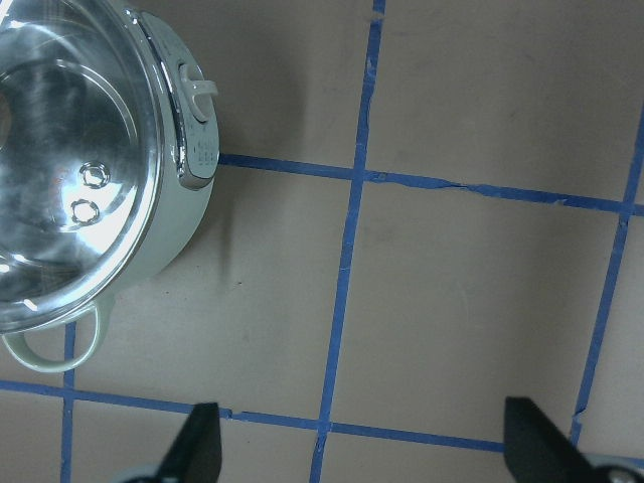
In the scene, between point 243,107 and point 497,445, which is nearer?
point 243,107

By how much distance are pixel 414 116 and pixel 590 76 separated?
15.0 cm

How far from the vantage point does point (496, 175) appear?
0.402 metres

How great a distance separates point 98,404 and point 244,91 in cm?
32.4

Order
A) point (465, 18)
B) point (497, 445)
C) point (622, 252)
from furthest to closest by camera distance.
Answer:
point (497, 445) → point (622, 252) → point (465, 18)

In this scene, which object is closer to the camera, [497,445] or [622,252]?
[622,252]

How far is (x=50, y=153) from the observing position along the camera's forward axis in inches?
14.37

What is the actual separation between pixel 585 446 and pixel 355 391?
0.224 m

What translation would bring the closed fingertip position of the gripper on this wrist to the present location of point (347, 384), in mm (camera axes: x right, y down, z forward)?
(7, 77, 274)

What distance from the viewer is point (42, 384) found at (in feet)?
1.448

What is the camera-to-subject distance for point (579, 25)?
1.251 ft

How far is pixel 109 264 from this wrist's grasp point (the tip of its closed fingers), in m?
0.198

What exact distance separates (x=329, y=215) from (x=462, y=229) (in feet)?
0.386

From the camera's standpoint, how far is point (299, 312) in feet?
1.392

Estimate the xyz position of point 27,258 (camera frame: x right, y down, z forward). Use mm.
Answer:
(-232, 15, 357)

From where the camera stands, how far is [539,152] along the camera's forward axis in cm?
39.8

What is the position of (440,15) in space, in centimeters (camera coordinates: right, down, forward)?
(9.2, -18.4, 38.3)

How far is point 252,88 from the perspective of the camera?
0.395m

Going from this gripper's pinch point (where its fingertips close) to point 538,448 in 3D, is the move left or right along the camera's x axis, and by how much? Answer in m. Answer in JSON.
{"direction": "right", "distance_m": 0.045}

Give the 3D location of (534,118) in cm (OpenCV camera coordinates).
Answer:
(17.5, -10.2, 39.4)

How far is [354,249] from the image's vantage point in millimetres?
414

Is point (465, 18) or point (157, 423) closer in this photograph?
point (465, 18)

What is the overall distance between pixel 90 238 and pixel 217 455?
10.81 inches

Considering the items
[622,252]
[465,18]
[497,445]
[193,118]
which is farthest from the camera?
[497,445]

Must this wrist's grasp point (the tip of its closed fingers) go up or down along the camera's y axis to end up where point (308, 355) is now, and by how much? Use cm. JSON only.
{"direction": "down", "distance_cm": 4.9}

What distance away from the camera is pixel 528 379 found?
0.429m

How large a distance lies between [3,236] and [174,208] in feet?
0.523
